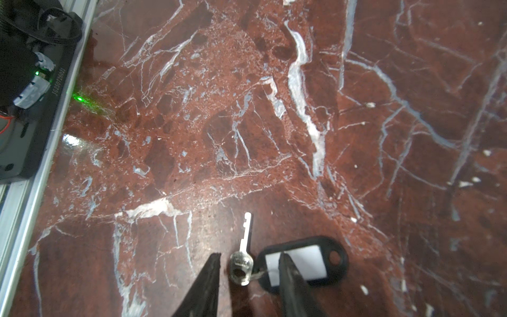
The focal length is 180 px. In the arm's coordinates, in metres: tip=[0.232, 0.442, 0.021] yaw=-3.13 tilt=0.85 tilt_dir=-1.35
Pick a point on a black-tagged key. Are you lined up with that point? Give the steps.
Black-tagged key: pixel (241, 267)
Where the gripper would land if it went straight down: (248, 259)
Offset right in the image ≈ -0.004 m
Offset up in the image ≈ -0.004 m
Image right, in the arm's axes = (cos(yaw), sin(yaw)) = (cos(-3.13), sin(-3.13)) = (-1.000, -0.012)
Image up, in the arm's axes = (-sin(yaw), cos(yaw)) = (0.012, -1.000)
Move = offset right * image right + offset up * image up = -0.004 * (-1.000, -0.012) + (-0.004) * (0.012, -1.000) = (0.004, 0.004) m
Goal = tip + move = (0.232, 0.442) + (0.004, 0.004) = (0.236, 0.446) m
Length of the move = sqrt(0.004^2 + 0.004^2) = 0.006 m
Lined up (within 0.02 m)? 0.006 < 0.02, so yes
